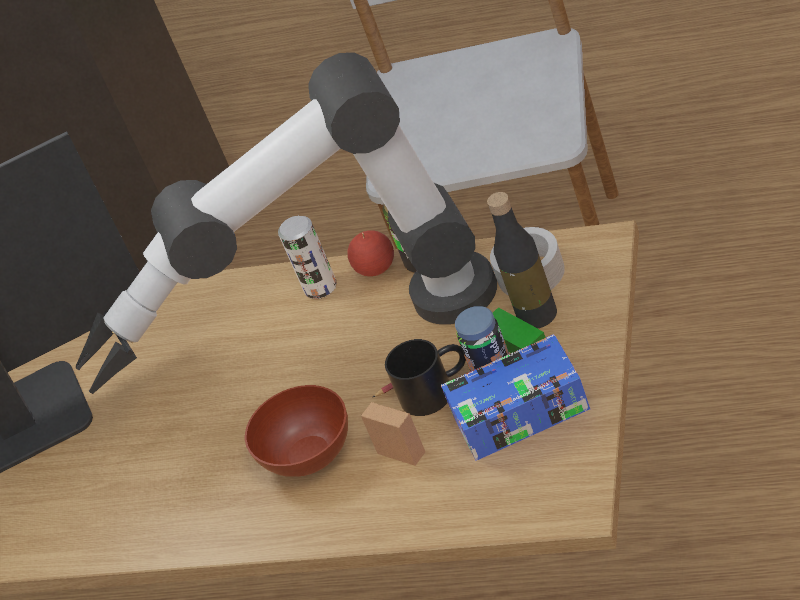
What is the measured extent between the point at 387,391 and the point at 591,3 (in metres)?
2.29

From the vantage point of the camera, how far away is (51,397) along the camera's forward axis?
3.23m

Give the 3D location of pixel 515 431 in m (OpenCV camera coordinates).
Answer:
(0.158, 0.180, 2.885)

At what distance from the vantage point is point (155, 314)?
298.9 centimetres

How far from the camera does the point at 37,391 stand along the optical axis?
3247 millimetres

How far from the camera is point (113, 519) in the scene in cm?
301.8

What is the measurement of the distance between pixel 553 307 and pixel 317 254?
379 mm

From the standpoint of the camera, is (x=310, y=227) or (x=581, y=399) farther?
(x=310, y=227)

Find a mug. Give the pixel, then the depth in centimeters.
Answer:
(420,375), 293.4 centimeters

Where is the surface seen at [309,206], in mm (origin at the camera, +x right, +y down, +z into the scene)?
(-209, -216, 4864)

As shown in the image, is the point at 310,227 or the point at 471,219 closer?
the point at 310,227

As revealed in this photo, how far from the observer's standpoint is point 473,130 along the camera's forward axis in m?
4.14

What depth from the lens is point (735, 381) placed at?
4.11 metres

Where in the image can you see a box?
[393, 433]

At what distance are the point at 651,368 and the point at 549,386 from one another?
4.468 ft

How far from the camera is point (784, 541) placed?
149.58 inches

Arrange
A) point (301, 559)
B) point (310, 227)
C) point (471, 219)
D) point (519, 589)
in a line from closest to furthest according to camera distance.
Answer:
point (301, 559)
point (310, 227)
point (519, 589)
point (471, 219)

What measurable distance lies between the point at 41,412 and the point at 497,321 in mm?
723

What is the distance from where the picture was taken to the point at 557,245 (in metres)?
3.09
